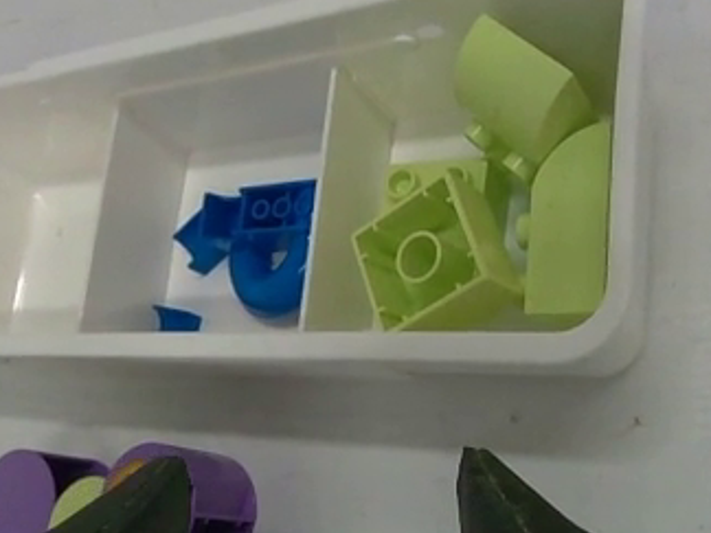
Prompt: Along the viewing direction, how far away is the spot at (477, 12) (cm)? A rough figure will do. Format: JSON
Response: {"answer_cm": 22}

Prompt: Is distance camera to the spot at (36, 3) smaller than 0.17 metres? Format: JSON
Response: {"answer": false}

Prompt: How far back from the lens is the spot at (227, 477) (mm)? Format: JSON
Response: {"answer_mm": 268}

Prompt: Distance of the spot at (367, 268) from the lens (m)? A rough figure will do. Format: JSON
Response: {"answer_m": 0.22}

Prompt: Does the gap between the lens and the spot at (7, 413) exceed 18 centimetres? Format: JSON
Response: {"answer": true}

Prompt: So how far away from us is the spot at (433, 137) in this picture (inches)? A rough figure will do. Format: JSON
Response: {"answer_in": 11}

